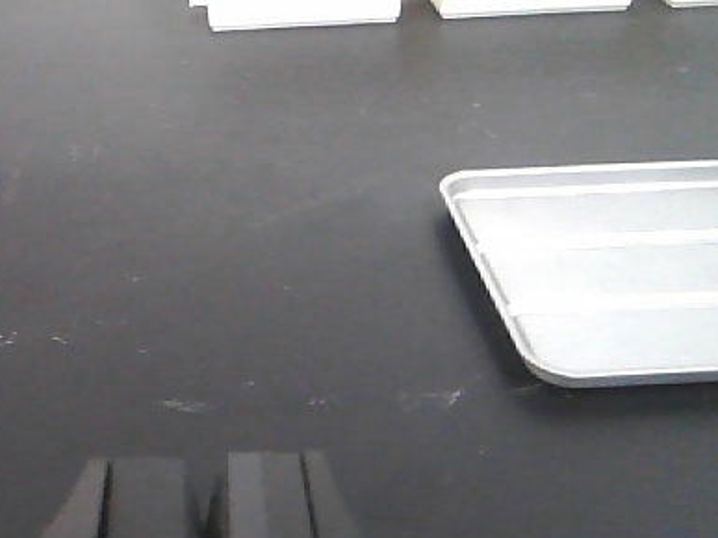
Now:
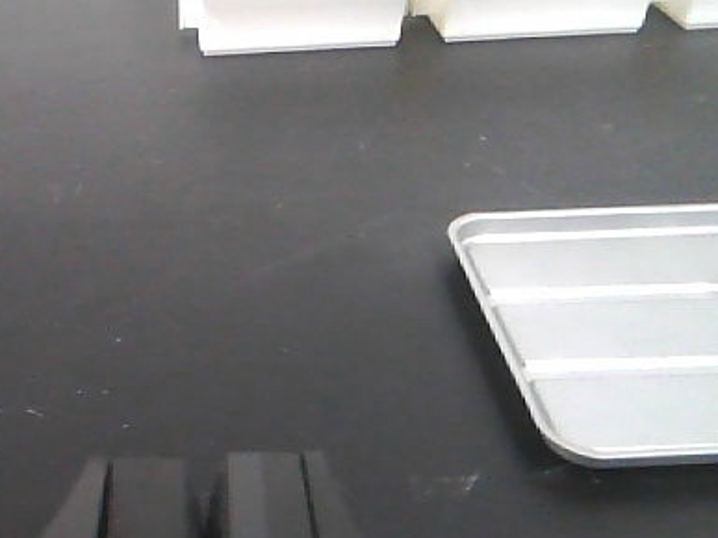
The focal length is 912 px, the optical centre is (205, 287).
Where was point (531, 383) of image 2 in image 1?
[515, 317]
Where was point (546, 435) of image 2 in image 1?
[527, 359]
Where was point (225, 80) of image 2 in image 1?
[233, 53]
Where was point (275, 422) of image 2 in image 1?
[278, 348]
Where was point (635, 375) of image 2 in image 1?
[609, 309]
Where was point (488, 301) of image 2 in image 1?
[477, 248]
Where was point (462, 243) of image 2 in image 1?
[453, 198]
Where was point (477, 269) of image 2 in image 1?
[467, 221]
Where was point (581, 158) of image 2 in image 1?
[569, 123]
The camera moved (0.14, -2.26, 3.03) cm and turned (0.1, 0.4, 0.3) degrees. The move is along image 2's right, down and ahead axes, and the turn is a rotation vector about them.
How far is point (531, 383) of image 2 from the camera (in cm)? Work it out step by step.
Same point in image 1: (515, 317)
Lens distortion: small
With the camera's turn undone = (515, 317) rotated by (-0.1, -0.4, -0.3) degrees = (508, 317)
Parallax in y = 317 - 383 = -66 px
Pixels from centre = 317 - 287 = 30 px
Depth = (focal length * move down - pixels from centre * move ahead) / parallax = (912 * (-2.26) - 30 * 3.03) / (-66) = (-2061.12 - 90.9) / (-66) = -2152.02 / (-66) = 32.6 cm
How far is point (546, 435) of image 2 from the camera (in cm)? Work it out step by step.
Same point in image 1: (527, 359)
Lens distortion: small
With the camera's turn undone = (527, 359) rotated by (-0.1, -0.4, -0.3) degrees = (520, 359)
Parallax in y = 359 - 435 = -76 px
Pixels from centre = 359 - 287 = 72 px
Depth = (focal length * move down - pixels from centre * move ahead) / parallax = (912 * (-2.26) - 72 * 3.03) / (-76) = (-2061.12 - 218.16) / (-76) = -2279.28 / (-76) = 30.0 cm
